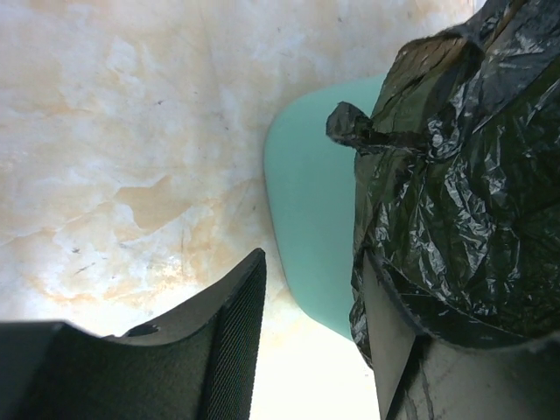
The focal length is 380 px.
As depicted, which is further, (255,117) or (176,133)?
(255,117)

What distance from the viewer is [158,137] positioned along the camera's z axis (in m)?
0.221

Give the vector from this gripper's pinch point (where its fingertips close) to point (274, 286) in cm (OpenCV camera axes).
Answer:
(-1.8, 3.9, 13.9)

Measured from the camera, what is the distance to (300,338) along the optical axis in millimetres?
313

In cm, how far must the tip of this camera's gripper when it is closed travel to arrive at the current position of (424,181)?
5.1

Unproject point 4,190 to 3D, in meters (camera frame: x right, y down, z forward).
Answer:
(-0.124, -0.009, 0.182)

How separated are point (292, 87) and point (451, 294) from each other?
20.2 cm

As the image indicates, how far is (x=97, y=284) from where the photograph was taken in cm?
21.1

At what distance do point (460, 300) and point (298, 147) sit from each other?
0.141 meters

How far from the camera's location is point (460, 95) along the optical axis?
11.7cm

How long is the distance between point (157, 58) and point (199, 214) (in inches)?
3.66

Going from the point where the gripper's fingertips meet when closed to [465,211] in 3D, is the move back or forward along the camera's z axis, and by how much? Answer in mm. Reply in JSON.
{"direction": "back", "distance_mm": 34}

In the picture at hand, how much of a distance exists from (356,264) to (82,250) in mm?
142

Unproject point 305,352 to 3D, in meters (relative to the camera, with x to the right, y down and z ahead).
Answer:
(0.022, 0.120, 0.319)

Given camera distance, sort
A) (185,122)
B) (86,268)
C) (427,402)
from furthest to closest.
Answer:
(185,122) → (86,268) → (427,402)

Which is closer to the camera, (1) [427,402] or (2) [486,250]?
(1) [427,402]

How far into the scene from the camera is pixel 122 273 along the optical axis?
0.218m

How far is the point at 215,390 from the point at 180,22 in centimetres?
20.8

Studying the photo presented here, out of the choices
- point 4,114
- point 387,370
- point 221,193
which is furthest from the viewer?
point 221,193

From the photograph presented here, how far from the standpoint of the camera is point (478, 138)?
0.376 feet

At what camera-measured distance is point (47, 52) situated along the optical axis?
184 mm

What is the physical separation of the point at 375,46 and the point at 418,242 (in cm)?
25.5

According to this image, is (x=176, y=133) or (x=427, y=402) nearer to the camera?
(x=427, y=402)

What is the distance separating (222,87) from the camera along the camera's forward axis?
241mm

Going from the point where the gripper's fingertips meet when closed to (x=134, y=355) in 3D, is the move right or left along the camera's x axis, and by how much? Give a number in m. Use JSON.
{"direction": "left", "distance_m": 0.031}

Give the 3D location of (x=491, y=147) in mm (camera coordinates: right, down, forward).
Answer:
(66, -20, 112)

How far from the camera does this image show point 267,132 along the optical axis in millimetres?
266
